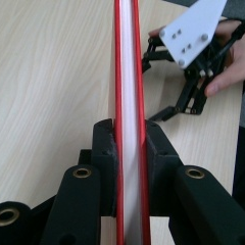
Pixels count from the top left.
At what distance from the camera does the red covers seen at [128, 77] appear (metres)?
approximately 0.10 metres
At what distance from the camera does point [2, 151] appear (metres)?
approximately 0.31 metres
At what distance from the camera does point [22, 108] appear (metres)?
approximately 0.33 metres
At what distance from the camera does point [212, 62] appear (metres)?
approximately 0.26 metres
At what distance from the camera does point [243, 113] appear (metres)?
approximately 1.15 metres
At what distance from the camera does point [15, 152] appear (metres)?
approximately 0.31 metres
